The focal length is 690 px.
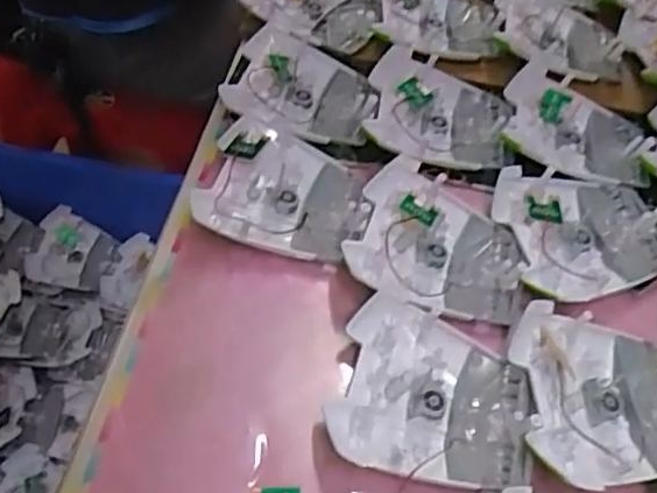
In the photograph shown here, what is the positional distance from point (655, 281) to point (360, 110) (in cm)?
22.4

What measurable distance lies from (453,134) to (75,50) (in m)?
0.50

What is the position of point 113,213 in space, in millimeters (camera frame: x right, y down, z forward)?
(-274, -42, 881)

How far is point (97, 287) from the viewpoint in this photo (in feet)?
2.92

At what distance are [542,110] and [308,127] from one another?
177mm

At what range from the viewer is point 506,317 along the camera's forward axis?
414 mm

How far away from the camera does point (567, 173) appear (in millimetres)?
475

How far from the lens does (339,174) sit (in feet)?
1.53

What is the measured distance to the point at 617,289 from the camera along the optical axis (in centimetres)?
43.3

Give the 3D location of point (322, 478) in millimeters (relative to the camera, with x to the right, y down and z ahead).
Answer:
(-3, 120, 368)

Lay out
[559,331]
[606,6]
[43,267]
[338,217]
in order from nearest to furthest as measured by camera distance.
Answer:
[559,331] < [338,217] < [606,6] < [43,267]

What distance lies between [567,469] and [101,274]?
675mm

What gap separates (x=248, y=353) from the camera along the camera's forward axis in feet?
1.27

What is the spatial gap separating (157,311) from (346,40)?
261mm

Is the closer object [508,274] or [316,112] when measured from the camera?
[508,274]

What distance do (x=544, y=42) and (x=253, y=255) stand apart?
304mm

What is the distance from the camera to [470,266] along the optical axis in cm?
43.3

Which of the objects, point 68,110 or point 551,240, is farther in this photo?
point 68,110

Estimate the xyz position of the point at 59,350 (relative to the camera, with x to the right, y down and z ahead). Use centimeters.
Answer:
(-33.5, 12.8, 87.1)

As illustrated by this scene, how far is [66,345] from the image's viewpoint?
0.88 metres

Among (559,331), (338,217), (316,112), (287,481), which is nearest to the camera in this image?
(287,481)

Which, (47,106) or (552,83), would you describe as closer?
(552,83)

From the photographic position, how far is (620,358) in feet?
1.35
